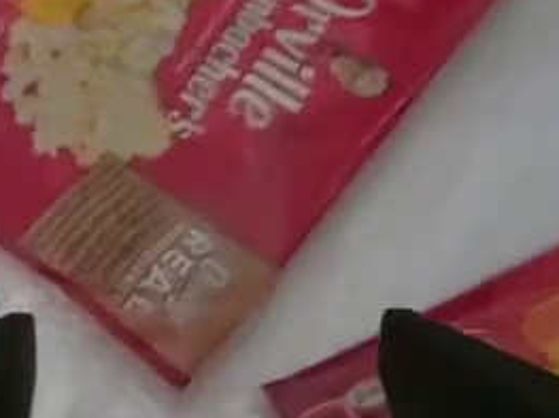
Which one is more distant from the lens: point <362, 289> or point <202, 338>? point <362, 289>
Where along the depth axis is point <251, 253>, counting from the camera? about 5.4 inches
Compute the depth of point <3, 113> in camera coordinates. about 5.8 inches
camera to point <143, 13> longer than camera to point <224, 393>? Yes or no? yes
